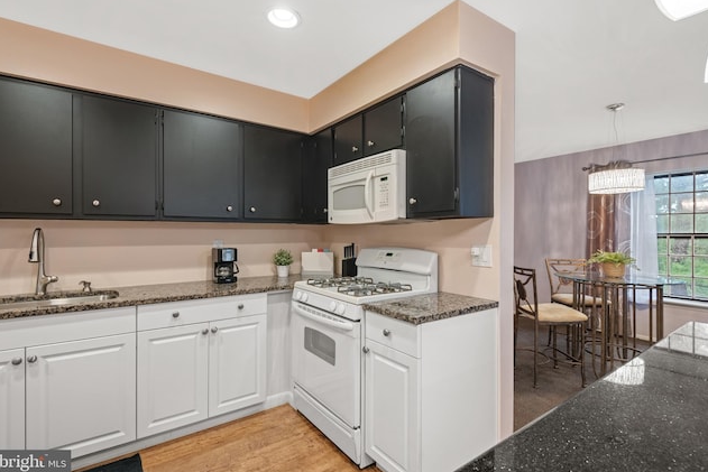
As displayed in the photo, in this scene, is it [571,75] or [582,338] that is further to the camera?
[582,338]

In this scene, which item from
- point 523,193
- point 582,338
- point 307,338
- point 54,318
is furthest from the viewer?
point 523,193

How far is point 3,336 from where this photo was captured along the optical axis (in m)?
1.69

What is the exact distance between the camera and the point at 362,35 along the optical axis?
2.11 meters

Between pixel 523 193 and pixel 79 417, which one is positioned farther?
pixel 523 193

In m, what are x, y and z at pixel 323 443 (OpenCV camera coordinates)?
(-0.19, 1.31, 2.16)

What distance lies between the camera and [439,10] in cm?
189

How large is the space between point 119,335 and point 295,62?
6.91 ft

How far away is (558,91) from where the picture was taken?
2833mm

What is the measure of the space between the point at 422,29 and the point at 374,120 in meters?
0.61

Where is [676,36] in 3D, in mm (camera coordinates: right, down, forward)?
(1942, -1205, 2077)

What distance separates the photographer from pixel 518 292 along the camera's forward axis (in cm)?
336

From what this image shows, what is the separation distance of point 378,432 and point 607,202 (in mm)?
4371

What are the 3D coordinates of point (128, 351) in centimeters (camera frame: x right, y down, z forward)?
(-131, 67, 198)

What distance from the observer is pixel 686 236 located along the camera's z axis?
13.4ft

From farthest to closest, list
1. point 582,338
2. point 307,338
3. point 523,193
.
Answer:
point 523,193 → point 582,338 → point 307,338

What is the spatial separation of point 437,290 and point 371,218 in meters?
0.64

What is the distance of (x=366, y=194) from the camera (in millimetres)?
2264

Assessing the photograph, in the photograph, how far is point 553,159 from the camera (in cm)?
508

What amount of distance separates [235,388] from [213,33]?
2318mm

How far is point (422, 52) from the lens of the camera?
2.00 metres

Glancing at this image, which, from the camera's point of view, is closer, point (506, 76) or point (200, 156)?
point (506, 76)

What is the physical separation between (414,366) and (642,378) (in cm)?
89
